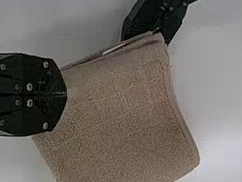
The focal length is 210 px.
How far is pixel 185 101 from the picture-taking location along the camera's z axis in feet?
1.00

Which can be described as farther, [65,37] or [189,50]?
[189,50]

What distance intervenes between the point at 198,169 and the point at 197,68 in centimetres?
16.0

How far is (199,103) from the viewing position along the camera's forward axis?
311 millimetres

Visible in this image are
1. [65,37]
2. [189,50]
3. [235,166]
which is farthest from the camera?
[235,166]

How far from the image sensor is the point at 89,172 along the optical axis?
0.23m

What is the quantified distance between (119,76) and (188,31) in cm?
13.7

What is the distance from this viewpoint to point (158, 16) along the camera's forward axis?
22.7cm

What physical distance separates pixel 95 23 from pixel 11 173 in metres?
0.21

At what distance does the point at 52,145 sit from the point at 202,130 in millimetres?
221

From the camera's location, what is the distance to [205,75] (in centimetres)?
30.7

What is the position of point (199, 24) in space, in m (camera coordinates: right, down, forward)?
(0.113, -0.095, 0.295)

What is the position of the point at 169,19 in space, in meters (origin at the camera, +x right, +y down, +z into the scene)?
(0.054, -0.079, 0.230)

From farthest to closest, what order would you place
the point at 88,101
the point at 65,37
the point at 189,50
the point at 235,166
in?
1. the point at 235,166
2. the point at 189,50
3. the point at 65,37
4. the point at 88,101

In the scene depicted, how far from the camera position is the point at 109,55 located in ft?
0.72

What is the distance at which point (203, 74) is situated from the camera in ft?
1.00

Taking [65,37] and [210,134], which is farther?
[210,134]

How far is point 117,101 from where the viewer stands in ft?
0.75

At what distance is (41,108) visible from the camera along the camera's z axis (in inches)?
6.17

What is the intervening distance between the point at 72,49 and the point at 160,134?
14.8 centimetres

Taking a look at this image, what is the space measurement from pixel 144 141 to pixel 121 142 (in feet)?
0.09

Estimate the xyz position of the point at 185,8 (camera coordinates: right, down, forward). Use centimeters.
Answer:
(7.2, -9.1, 22.8)

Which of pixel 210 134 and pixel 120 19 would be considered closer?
pixel 120 19
